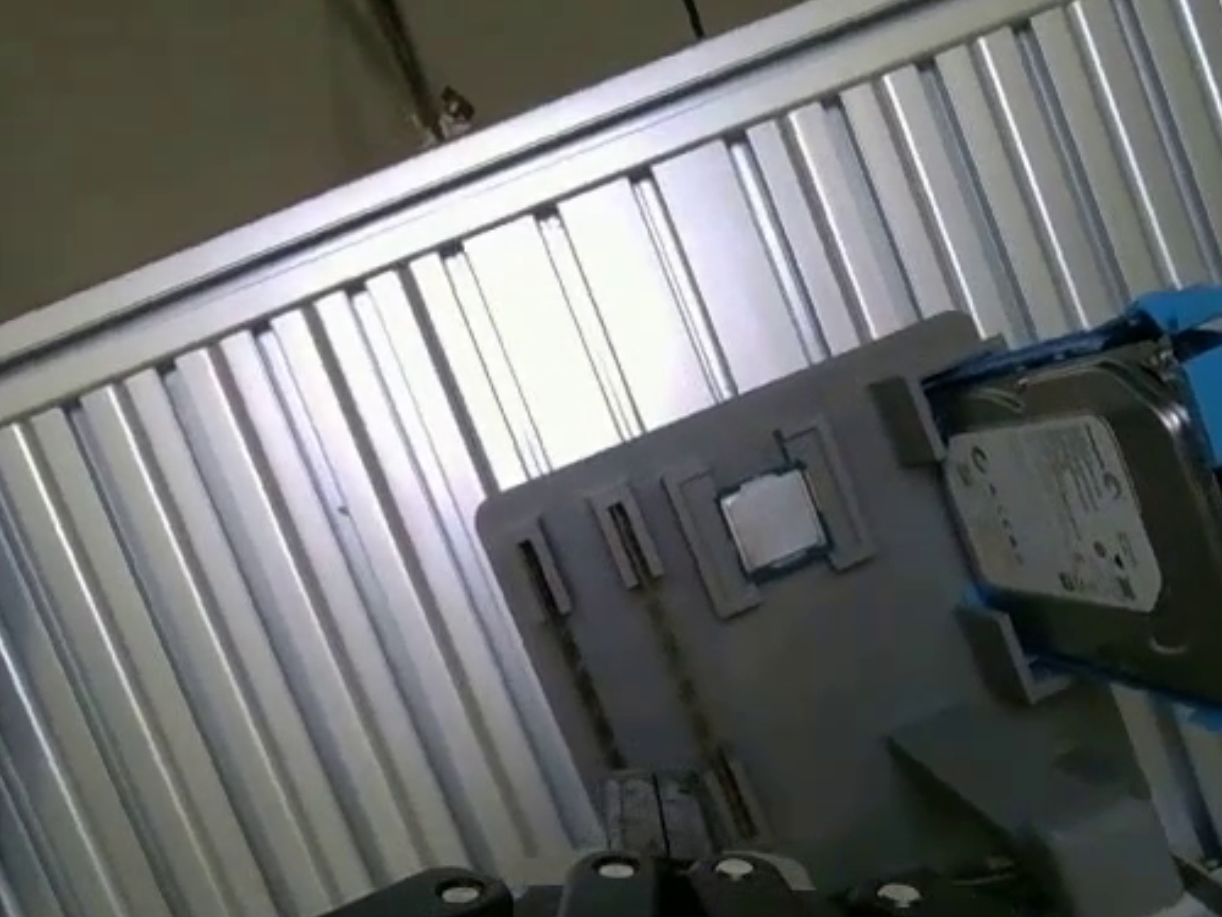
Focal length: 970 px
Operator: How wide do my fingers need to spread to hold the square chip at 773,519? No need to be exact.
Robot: 3 cm
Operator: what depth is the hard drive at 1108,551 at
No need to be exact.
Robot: 27 cm
